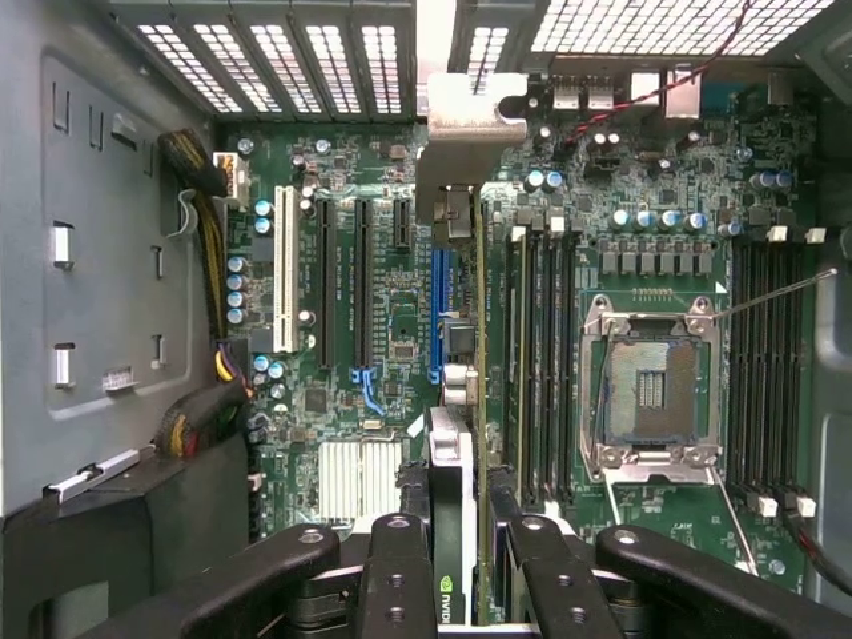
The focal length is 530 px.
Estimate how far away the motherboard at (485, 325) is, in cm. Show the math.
Physical size ≈ 31.6 cm
Endpoints: (229, 313), (810, 341)
Apparent size = √((810 − 229)² + (341 − 313)²) = 582 px
Depth = focal length × physical size ÷ apparent size = 530 × 31.6 ÷ 582 = 28.8 cm
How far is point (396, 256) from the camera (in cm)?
28.2
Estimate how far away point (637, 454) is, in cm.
28.1
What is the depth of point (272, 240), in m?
0.275
